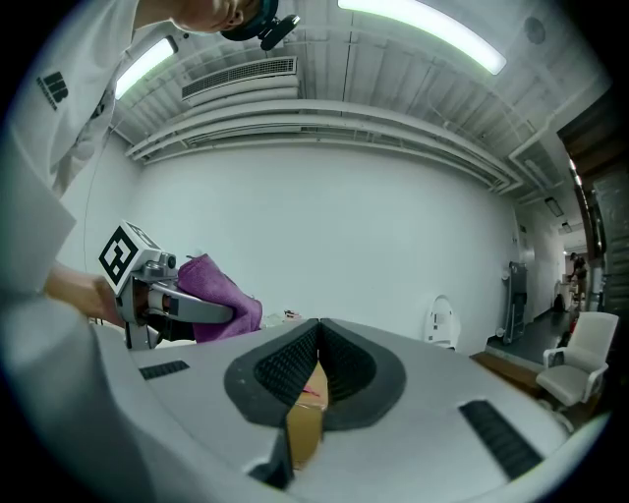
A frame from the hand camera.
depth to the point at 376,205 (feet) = 4.8
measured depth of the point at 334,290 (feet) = 4.3
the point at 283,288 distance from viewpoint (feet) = 4.4
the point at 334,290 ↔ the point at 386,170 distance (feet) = 4.8
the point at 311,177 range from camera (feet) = 5.0
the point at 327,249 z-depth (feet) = 4.6
